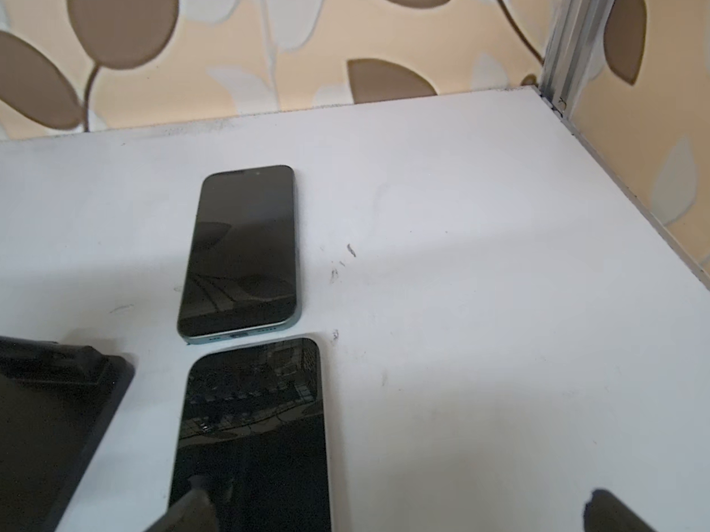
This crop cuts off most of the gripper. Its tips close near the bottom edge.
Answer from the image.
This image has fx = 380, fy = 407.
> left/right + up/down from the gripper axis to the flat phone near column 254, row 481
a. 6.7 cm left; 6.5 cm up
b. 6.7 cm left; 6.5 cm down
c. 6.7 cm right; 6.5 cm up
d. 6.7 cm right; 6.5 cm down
b
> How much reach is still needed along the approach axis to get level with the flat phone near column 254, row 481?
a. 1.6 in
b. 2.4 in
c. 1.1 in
b
